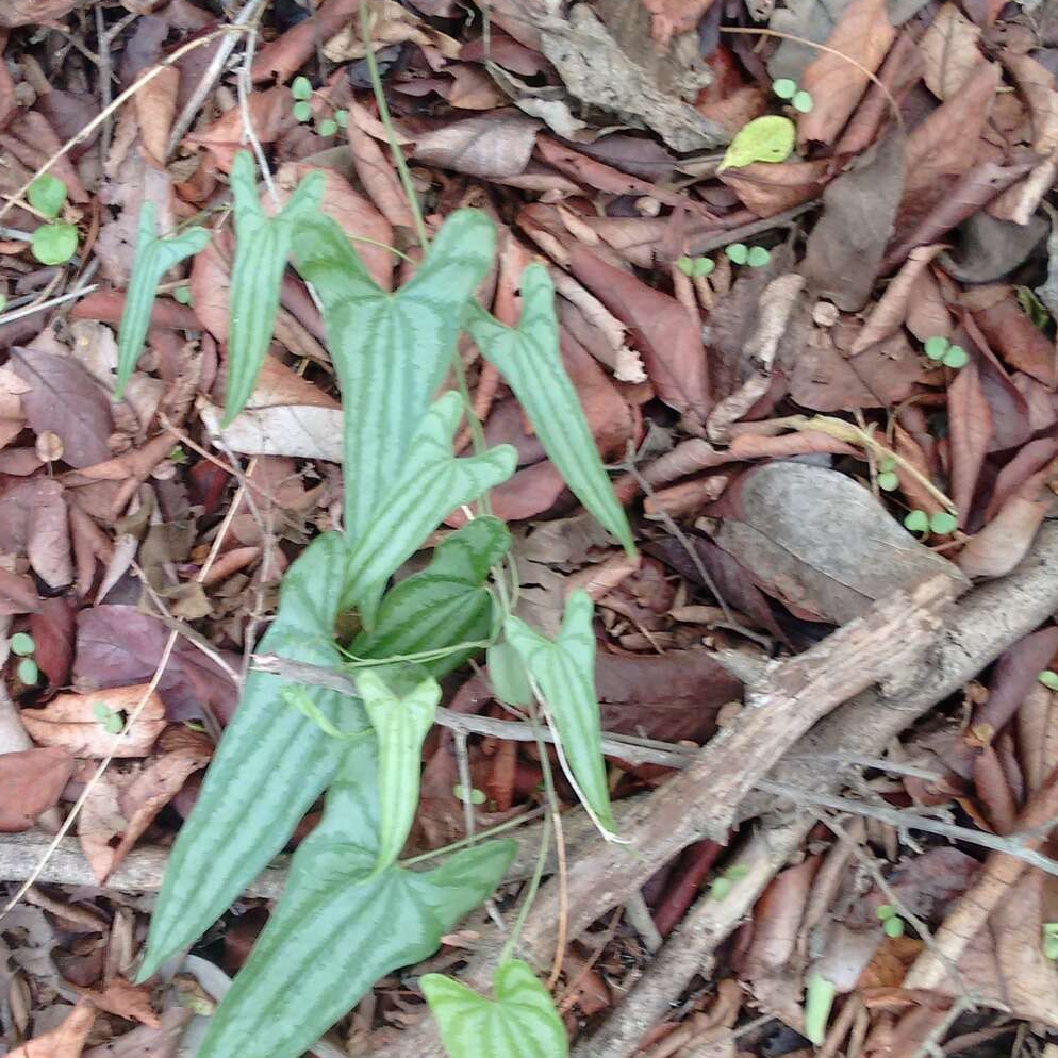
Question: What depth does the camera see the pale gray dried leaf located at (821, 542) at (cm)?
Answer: 55.5

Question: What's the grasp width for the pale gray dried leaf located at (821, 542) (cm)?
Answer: 4.4

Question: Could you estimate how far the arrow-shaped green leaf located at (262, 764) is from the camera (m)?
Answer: 0.487

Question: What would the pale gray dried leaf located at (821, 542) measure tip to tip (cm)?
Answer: 7.7

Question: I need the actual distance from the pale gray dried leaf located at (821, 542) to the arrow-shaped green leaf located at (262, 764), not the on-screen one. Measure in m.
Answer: 0.190

